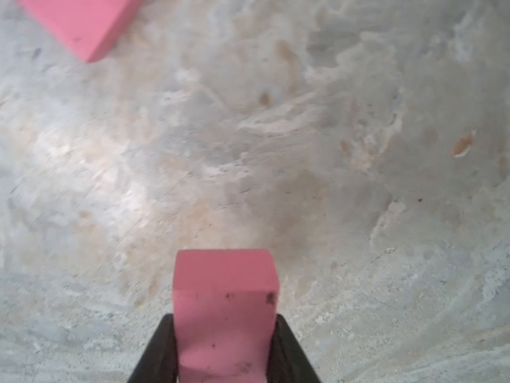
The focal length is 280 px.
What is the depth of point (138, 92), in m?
0.112
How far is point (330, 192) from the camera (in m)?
0.128
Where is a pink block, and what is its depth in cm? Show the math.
Location: (224, 282)
Endpoints: (174, 326), (274, 326)
Span in the image = 274 - 174 = 100 px
Physical span ≈ 2.8 cm
Distance = focal length · physical span / span in the image = 280 · 2.8 / 100 = 7.8 cm
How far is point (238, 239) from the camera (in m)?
0.138
